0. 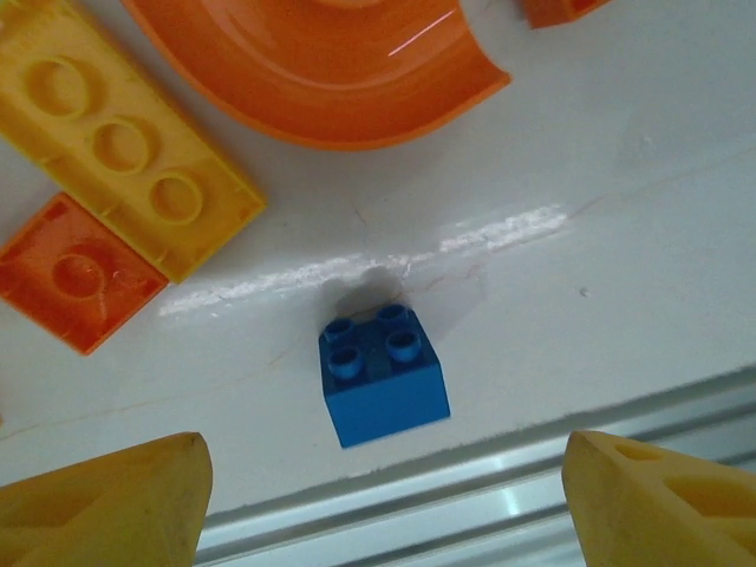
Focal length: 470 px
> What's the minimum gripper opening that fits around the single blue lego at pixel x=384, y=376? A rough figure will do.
about 31 mm
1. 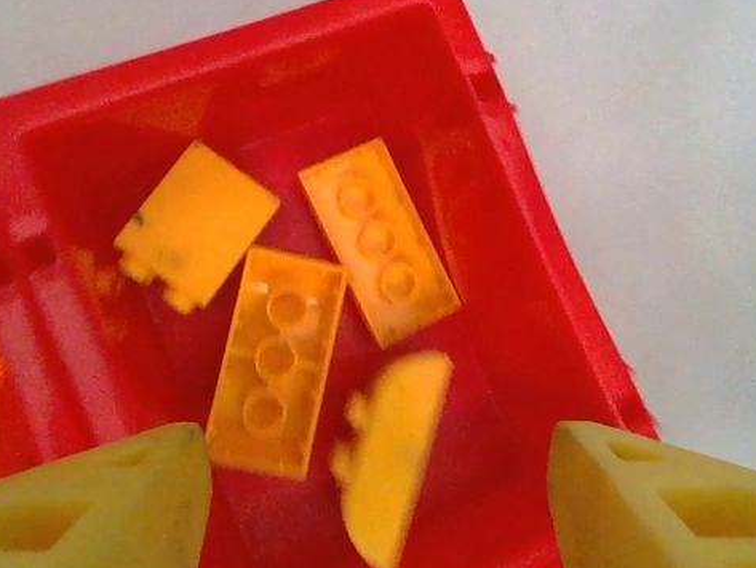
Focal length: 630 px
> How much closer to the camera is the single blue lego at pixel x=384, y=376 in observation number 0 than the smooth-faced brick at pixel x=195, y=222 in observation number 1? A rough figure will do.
63 mm
